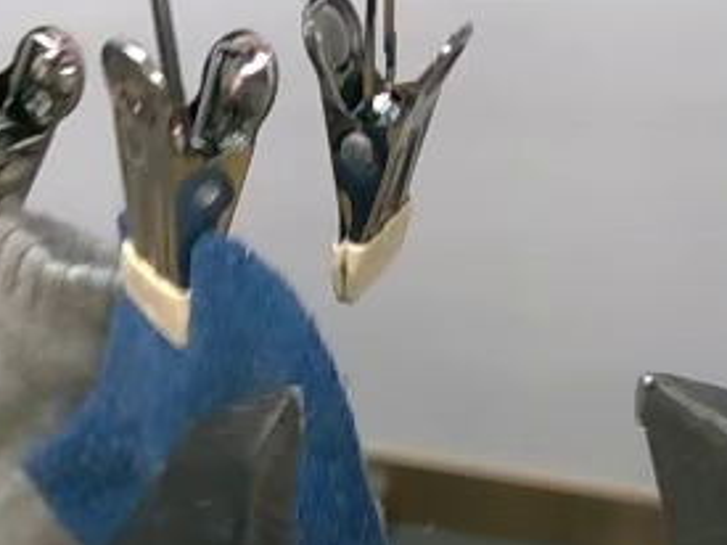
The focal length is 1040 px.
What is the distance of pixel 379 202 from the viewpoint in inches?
8.27

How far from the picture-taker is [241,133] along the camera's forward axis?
0.202m

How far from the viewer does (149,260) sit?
0.212 meters

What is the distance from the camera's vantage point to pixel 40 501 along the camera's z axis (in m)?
0.252

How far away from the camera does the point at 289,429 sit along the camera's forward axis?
0.304ft

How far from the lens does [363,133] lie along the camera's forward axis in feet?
0.672

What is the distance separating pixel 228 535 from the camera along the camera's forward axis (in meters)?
0.072

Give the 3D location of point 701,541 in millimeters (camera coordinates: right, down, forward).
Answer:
(29, 23, 88)

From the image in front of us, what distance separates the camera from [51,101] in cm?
23.0

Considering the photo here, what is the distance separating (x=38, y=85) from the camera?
8.92 inches
